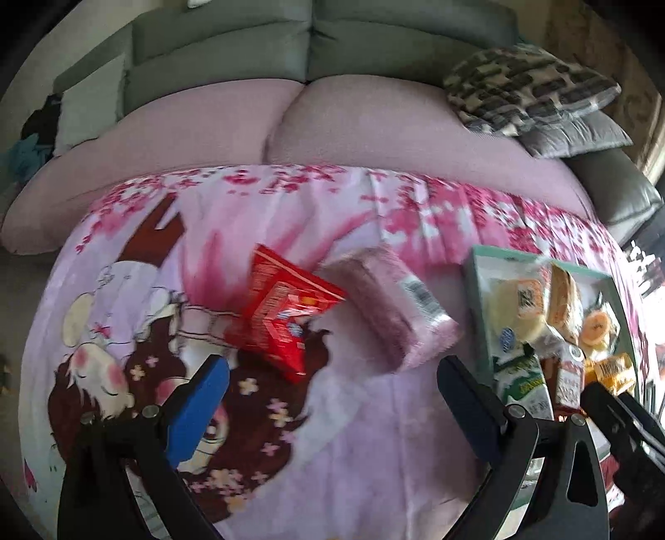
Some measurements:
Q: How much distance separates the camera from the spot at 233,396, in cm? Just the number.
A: 16.7
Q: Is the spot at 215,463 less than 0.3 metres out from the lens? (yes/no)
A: yes
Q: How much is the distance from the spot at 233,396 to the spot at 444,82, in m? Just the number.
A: 0.757
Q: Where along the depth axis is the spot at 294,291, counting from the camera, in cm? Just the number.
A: 16.1
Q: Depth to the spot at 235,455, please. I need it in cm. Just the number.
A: 14.5
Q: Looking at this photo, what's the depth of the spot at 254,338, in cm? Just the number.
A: 15.4
